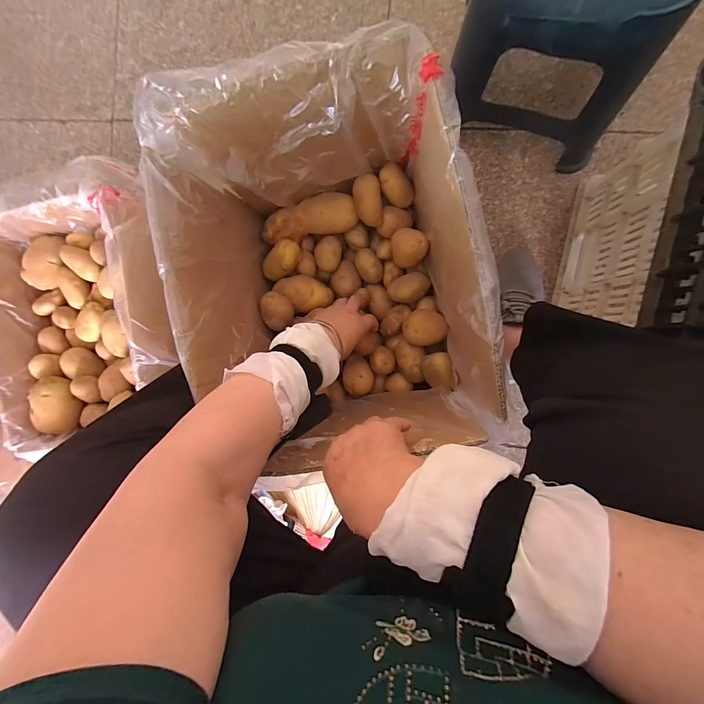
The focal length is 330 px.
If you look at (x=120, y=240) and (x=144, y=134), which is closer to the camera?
(x=144, y=134)

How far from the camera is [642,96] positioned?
0.572m

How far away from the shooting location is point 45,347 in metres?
0.594

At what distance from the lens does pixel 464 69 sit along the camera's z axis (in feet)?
1.499

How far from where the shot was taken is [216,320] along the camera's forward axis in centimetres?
40.7

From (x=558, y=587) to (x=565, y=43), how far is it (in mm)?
572

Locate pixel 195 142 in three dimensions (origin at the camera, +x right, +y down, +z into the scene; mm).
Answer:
(-181, -242, 376)

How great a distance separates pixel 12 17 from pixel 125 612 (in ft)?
4.195

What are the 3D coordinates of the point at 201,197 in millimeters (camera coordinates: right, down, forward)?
(-188, -193, 405)

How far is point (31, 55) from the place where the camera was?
0.751 meters

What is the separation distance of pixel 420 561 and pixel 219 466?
0.157 meters

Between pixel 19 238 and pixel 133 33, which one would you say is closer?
pixel 19 238

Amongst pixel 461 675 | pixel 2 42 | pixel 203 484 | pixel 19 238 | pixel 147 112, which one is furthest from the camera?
pixel 2 42

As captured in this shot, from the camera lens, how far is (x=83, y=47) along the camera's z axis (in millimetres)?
731

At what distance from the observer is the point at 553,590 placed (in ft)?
0.503

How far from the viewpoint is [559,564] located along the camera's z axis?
157 mm

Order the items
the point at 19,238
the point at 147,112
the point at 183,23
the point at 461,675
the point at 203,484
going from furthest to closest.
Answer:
1. the point at 183,23
2. the point at 19,238
3. the point at 147,112
4. the point at 203,484
5. the point at 461,675

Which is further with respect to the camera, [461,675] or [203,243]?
[203,243]

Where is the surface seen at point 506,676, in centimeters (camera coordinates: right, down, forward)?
(7.3, 15.4, 15.4)

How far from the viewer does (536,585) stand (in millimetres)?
156

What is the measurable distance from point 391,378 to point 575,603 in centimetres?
43.3

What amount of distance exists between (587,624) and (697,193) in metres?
0.435

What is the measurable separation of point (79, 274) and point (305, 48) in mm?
534
